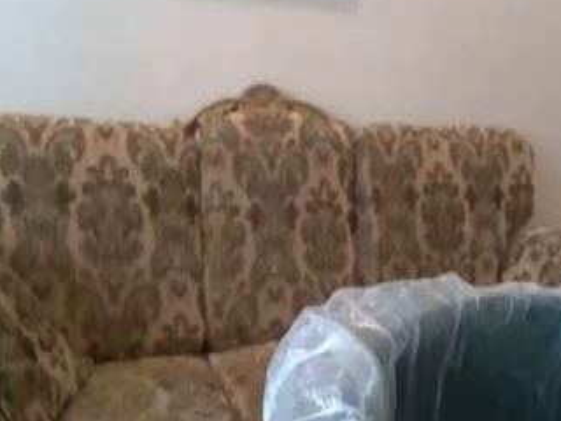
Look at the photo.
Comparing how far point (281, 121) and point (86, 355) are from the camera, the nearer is point (86, 355).
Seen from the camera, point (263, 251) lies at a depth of 1.79 m.
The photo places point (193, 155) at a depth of 1.77 m.
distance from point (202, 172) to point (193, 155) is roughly 0.05 m
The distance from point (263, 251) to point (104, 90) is 0.67 m.
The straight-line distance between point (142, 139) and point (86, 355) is 0.49 m.
